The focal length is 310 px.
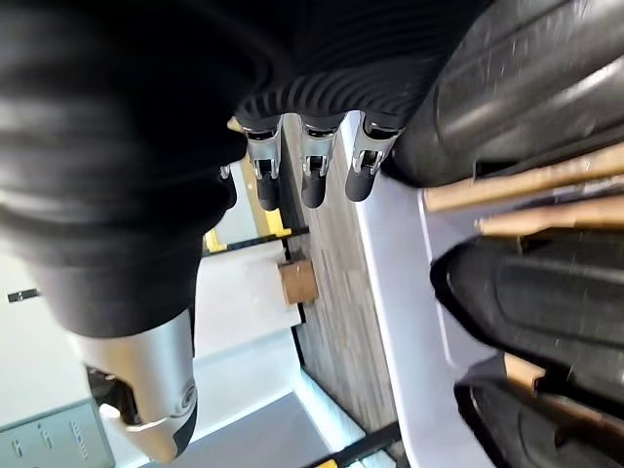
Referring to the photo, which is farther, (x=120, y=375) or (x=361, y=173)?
(x=361, y=173)

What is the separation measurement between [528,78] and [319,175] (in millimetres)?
152

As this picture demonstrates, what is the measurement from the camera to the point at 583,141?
18.2 cm

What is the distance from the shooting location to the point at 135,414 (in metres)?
0.071

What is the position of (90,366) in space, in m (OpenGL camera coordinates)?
(-0.043, -0.024, -0.064)

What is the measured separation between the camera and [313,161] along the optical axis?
0.523 feet

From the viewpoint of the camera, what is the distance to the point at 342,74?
0.234 ft

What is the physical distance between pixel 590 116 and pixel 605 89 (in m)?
0.015

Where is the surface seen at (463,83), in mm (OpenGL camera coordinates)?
(125, 126, -233)

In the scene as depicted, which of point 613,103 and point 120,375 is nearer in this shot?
point 120,375

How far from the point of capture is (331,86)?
0.075 metres

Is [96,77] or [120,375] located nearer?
[96,77]

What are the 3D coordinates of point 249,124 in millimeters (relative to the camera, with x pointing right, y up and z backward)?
(-19, 51, -124)

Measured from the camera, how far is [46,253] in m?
0.050

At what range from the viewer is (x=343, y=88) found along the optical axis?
0.251 ft

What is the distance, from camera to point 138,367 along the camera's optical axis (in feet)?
0.216

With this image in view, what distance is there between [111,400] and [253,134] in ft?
0.364

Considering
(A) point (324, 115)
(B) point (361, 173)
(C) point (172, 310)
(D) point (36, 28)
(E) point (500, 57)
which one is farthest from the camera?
(E) point (500, 57)

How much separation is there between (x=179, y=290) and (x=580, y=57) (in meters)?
0.238

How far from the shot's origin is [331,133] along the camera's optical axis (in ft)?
0.461

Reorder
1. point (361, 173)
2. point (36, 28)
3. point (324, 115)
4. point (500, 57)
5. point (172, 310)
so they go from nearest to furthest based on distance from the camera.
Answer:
point (36, 28) → point (172, 310) → point (324, 115) → point (361, 173) → point (500, 57)

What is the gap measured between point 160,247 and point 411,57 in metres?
0.067
